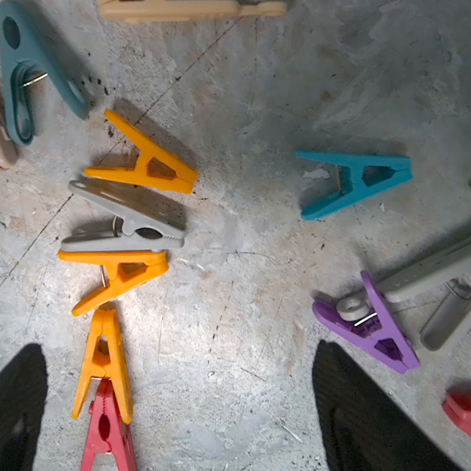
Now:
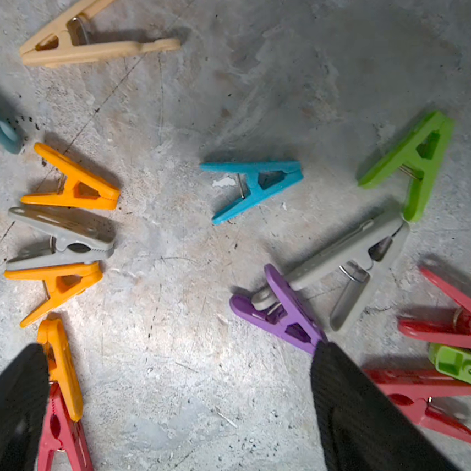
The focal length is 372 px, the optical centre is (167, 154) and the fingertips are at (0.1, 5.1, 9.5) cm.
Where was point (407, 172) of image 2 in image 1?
out of view
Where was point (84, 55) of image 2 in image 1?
[174, 12]
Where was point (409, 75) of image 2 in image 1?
out of view
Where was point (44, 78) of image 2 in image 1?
[120, 36]
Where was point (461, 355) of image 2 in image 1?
out of view
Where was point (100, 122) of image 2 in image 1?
[180, 92]
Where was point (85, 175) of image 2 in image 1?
[161, 151]
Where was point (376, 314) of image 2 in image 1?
out of view
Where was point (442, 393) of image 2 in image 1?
out of view
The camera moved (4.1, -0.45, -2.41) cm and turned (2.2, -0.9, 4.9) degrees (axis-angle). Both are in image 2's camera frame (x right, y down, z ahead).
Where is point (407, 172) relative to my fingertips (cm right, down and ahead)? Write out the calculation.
Match in image 1: out of view, so can't triangulate
Estimated depth ≈ 17.6 cm
Right of the camera = (x − centre x) × depth ÷ focal length = (407 − 167) × 17.6 ÷ 372 = 11.4 cm
Down from the camera = (y − centre y) × depth ÷ focal length = (172 − 154) × 17.6 ÷ 372 = 0.9 cm
From the fingertips = (right, down, depth) − fingertips = (11.4, 0.9, 17.6) − (0.1, 5.1, 9.5) = (11.3, -4.2, 8.1) cm
Would closing now pinch that exact spot? no
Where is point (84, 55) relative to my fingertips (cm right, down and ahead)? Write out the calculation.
Match in image 1: (174, 12)
Lens distortion: small
Corrected for the turn = (174, 12) rotated by (-2.2, 0.9, -4.9) degrees = (168, 28)
Shift in x = 168 − 84 = 84 px
Pixels from centre = 168 − 167 = 1 px
Depth = (focal length × move right − pixels from centre × move ahead) ÷ shift = (372 × 4.1 − 1 × (-2.41)) ÷ 84 = (1525.2 − (-2.41)) ÷ 84 = 1527.61 ÷ 84 = 18.2 cm
Right of the camera ≈ -4.1 cm
Down from the camera ≈ -4.5 cm
From the fingertips = (right, down, depth) − fingertips = (-4.1, -4.5, 18.2) − (0.1, 5.1, 9.5) = (-4.2, -9.6, 8.7) cm
Would closing now pinch that exact spot? no
